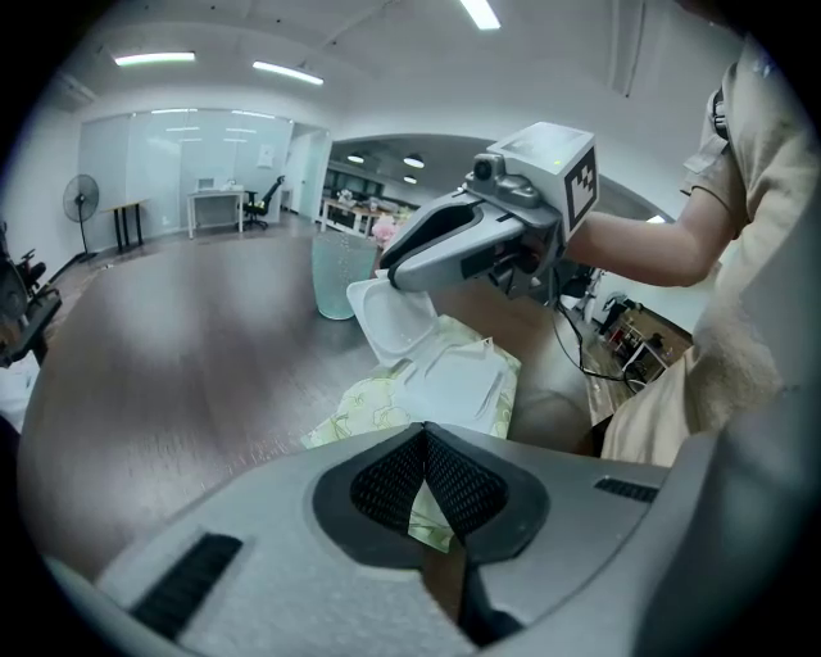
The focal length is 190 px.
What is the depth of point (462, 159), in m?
3.38
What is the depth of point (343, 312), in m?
0.24
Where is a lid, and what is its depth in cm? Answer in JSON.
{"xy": [394, 320], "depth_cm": 14.0}
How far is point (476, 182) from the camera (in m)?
0.14
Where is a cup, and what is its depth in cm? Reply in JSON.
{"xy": [343, 258], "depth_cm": 19.7}
